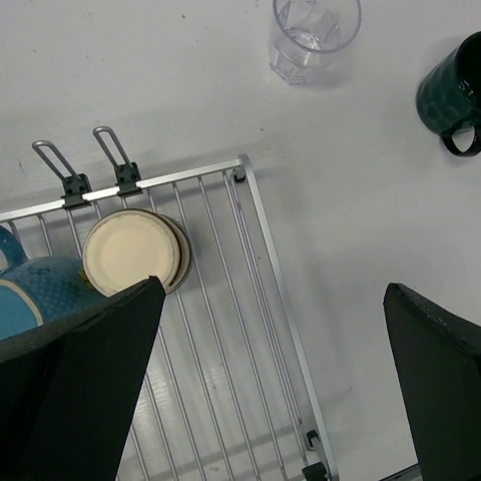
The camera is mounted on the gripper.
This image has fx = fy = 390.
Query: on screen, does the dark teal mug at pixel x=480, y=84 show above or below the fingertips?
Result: In the image, the dark teal mug at pixel x=480, y=84 is above the fingertips.
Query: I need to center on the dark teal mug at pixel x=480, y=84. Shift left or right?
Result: Should be right.
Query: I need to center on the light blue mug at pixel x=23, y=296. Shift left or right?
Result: Should be left.
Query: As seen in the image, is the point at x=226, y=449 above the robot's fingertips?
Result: No.
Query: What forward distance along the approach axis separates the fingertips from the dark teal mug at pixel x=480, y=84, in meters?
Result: 0.349 meters from the fingertips.
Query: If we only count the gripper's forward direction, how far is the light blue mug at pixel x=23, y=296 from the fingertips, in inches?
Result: 1.8 inches from the fingertips.
